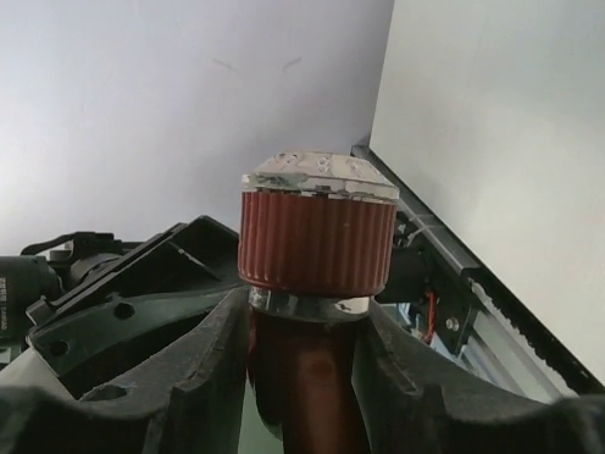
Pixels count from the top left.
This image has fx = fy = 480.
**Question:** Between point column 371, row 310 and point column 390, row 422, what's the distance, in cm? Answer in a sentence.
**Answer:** Point column 390, row 422 lies at a distance from point column 371, row 310 of about 4.1 centimeters.

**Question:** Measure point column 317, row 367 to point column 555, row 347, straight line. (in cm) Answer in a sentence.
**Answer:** Taking depth into account, point column 317, row 367 and point column 555, row 347 are 30.9 centimeters apart.

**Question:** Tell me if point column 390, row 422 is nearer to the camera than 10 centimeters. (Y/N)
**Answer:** Y

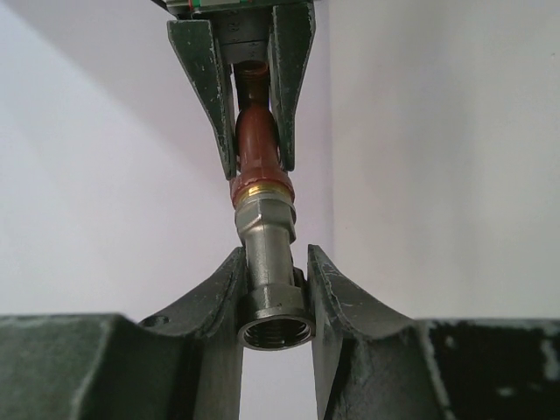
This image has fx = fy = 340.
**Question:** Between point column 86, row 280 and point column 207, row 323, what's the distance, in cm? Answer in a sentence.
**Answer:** Point column 207, row 323 lies at a distance from point column 86, row 280 of about 73.0 centimeters.

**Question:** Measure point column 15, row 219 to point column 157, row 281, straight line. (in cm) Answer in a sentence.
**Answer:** Taking depth into account, point column 15, row 219 and point column 157, row 281 are 30.0 centimeters apart.

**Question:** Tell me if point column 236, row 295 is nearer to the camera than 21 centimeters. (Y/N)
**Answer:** Y

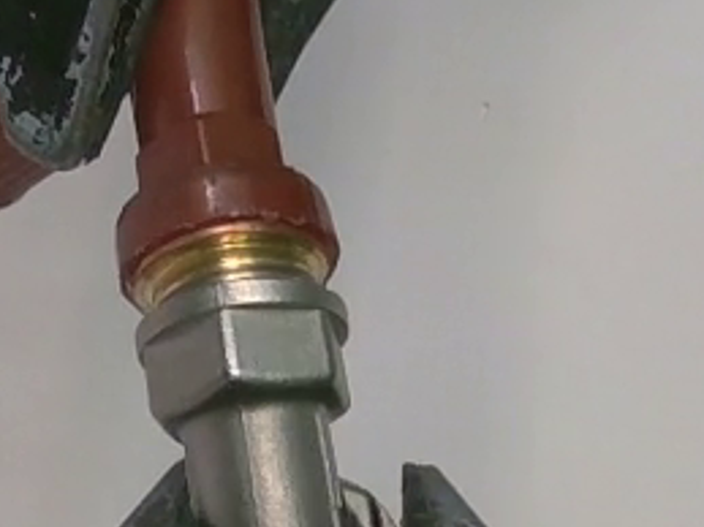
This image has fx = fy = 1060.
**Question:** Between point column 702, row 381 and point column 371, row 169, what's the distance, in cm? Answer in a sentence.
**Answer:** Point column 371, row 169 lies at a distance from point column 702, row 381 of about 15.4 centimeters.

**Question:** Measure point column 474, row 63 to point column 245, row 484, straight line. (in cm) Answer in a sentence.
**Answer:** Taking depth into account, point column 474, row 63 and point column 245, row 484 are 32.1 centimeters apart.

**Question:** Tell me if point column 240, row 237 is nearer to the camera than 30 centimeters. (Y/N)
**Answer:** Y

